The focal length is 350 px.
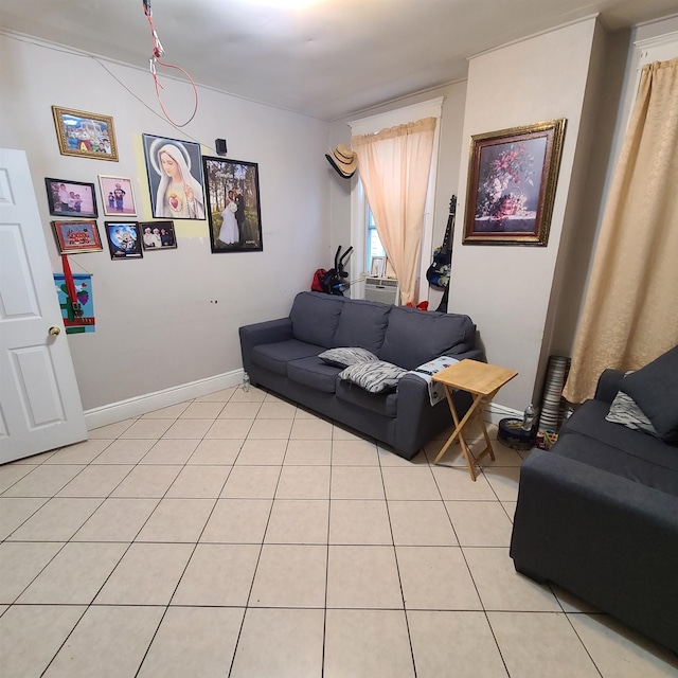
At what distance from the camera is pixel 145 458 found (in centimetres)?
242

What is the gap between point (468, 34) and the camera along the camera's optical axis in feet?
7.04

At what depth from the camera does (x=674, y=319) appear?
2.09m

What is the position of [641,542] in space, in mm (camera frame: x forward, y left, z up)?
(1195, -1037, -700)

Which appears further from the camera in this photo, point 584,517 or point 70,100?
point 70,100

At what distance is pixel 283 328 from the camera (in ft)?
11.8

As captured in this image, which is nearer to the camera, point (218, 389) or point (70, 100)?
point (70, 100)

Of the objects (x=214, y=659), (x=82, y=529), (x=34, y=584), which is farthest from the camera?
(x=82, y=529)

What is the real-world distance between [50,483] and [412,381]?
2.34m

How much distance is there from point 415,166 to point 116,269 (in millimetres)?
2636

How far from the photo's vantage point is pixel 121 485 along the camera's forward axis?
214 cm

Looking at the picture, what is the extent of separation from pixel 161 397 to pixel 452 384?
8.21 ft

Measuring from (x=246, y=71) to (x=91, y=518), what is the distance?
3.14 meters

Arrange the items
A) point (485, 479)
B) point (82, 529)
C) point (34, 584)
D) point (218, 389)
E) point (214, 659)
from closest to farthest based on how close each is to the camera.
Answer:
point (214, 659) → point (34, 584) → point (82, 529) → point (485, 479) → point (218, 389)

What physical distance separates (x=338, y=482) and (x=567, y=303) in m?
2.13

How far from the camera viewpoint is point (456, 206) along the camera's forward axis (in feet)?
9.48

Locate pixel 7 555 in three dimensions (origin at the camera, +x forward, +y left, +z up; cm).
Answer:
(167, 158, -104)

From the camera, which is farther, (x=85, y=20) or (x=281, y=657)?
(x=85, y=20)

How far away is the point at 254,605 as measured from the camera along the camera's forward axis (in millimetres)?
1434

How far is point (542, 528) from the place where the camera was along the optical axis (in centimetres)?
142

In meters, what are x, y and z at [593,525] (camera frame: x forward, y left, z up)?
(1.29, -0.94, -0.69)

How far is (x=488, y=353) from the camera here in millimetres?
2779

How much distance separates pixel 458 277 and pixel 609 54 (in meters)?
1.62
